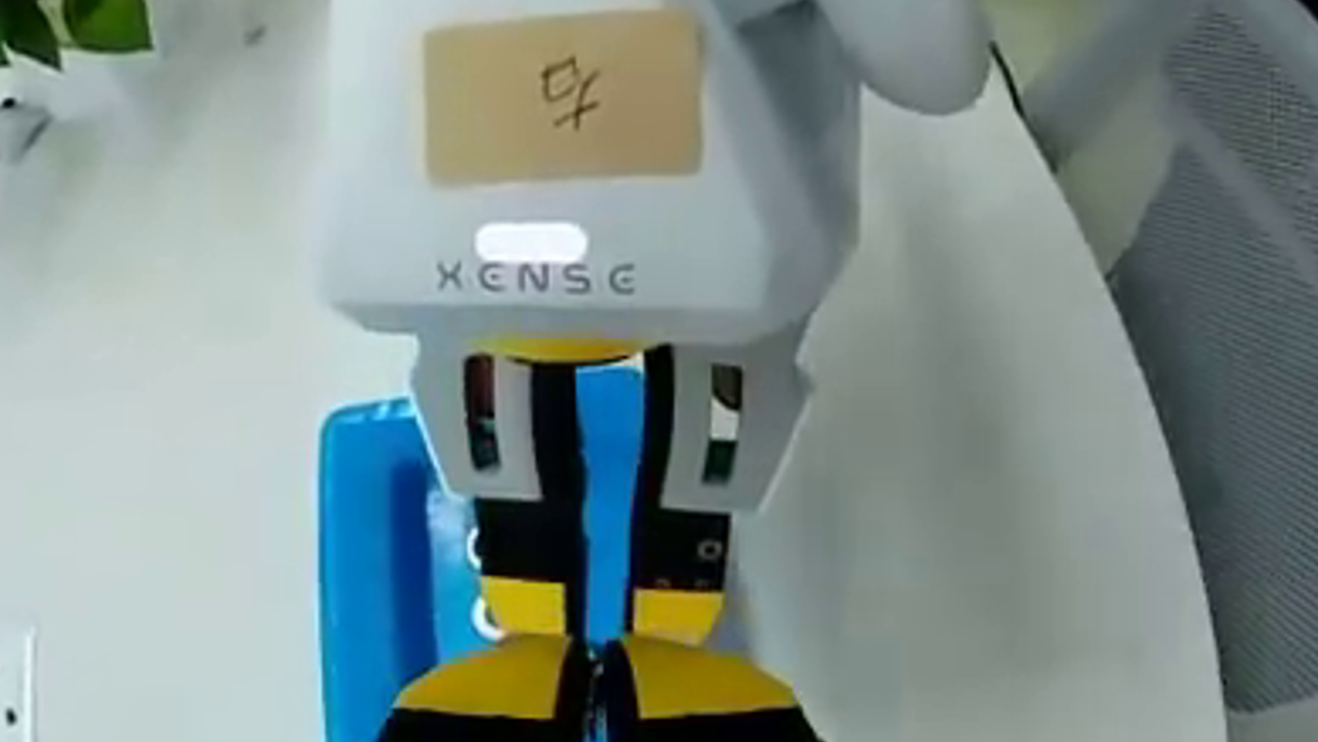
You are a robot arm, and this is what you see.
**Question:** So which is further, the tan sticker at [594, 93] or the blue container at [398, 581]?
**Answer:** the blue container

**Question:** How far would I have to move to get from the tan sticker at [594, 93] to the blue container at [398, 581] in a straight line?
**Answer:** ~24.8 cm

